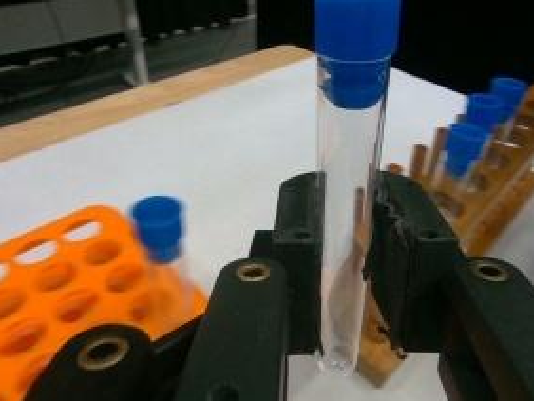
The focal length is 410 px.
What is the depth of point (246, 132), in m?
0.396
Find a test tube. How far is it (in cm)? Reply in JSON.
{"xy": [356, 14], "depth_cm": 5.9}
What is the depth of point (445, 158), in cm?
17.9
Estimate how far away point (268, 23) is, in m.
1.483
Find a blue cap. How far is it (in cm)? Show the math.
Position in the image: (158, 210)
Edge pixels: (156, 196), (156, 263)
Size in pixels = 263 − 196 = 67 px
True size ≈ 2.2 cm
Depth = focal length × true size / size in pixels = 410 × 2.2 / 67 = 13.5 cm
